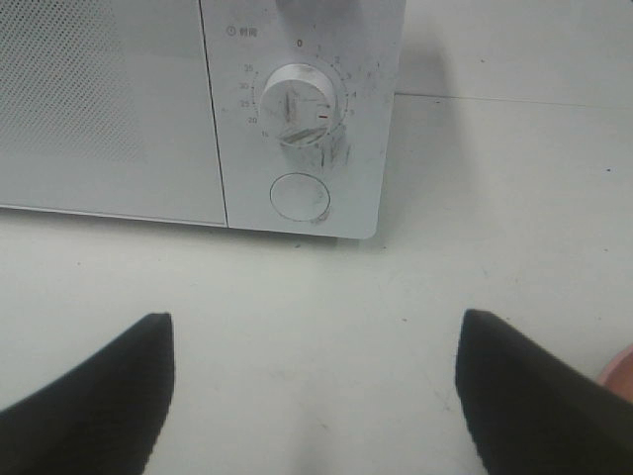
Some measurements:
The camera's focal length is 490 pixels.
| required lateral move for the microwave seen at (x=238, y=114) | Left. |
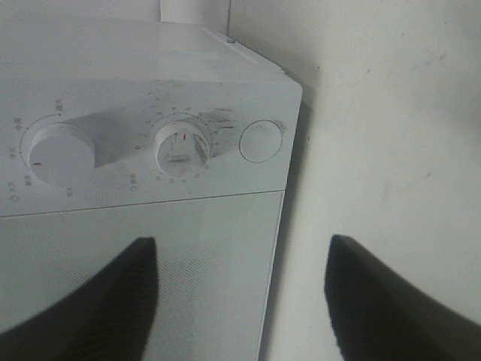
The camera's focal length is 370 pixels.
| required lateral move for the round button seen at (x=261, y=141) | Right. |
